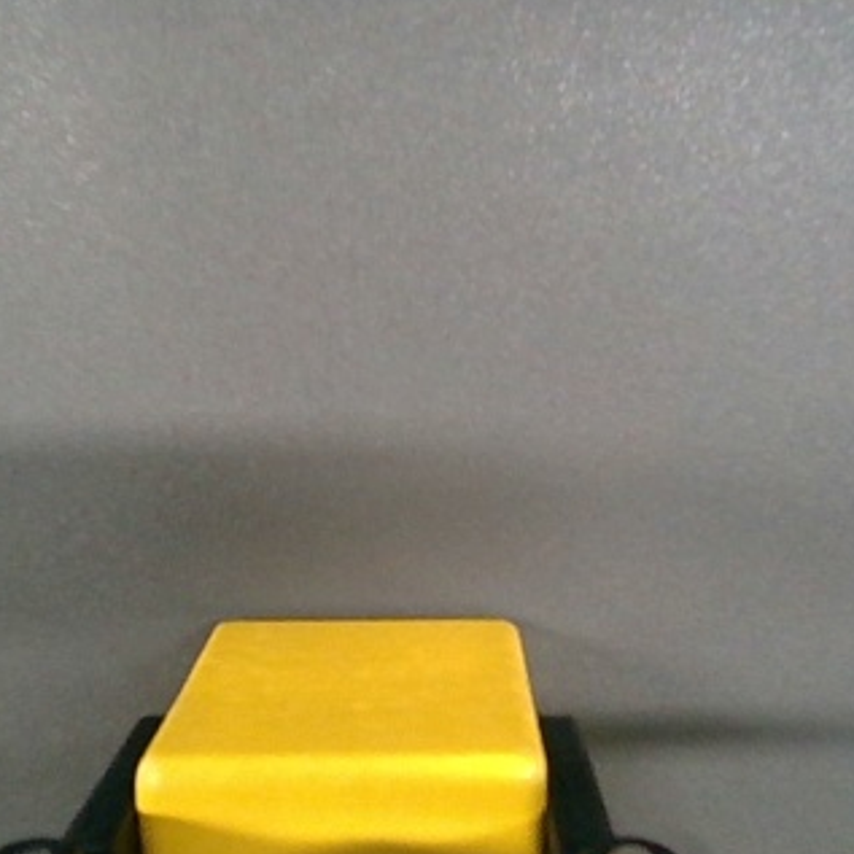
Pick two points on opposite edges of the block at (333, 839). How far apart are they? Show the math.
Real size ~ 4.8 cm
Edges: (141, 839), (545, 839)
Size in pixels = 545 - 141 = 404 px
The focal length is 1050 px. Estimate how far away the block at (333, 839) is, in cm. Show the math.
Distance from the camera = focal length * real size / size in pixels = 1050 * 4.8 / 404 = 12.5 cm
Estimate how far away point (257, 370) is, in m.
0.169
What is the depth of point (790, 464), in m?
0.170
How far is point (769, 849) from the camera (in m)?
0.178
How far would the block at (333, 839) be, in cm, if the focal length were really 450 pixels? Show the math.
Distance from the camera = focal length * real size / size in pixels = 450 * 4.8 / 404 = 5.3 cm
